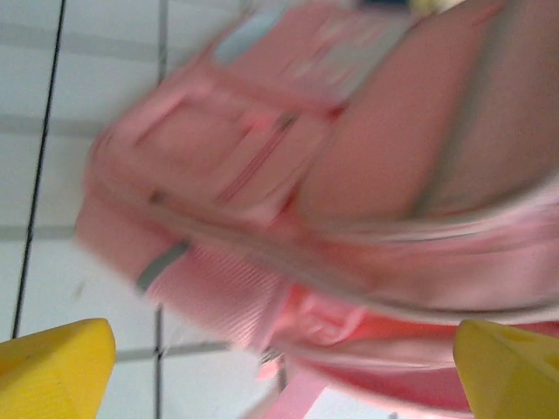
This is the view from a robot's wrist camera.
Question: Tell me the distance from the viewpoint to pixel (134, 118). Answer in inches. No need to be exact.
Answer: Looks like 11 in.

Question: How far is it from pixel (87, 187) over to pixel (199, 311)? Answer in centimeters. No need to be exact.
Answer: It comes to 13 cm.

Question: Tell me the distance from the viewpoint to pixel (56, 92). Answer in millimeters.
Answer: Somewhere near 323 mm.

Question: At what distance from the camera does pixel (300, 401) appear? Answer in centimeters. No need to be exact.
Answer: Its depth is about 29 cm.

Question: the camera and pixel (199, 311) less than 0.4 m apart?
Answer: yes

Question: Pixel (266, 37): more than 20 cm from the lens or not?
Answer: yes

